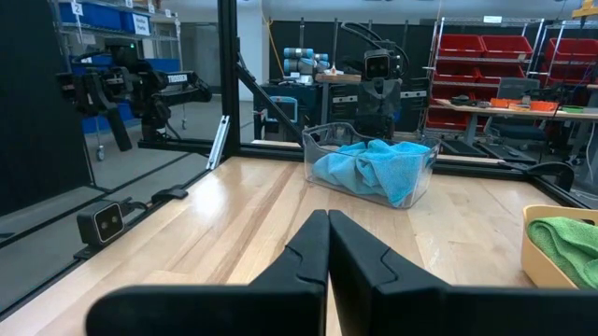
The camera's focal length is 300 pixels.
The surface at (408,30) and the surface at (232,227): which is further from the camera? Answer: surface at (408,30)
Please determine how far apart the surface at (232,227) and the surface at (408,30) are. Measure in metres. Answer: 3.796
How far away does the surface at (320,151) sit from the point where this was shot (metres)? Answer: 0.608
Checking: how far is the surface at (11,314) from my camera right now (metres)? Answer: 0.293
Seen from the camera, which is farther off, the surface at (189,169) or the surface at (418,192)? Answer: surface at (189,169)
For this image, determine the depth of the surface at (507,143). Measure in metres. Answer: 3.363
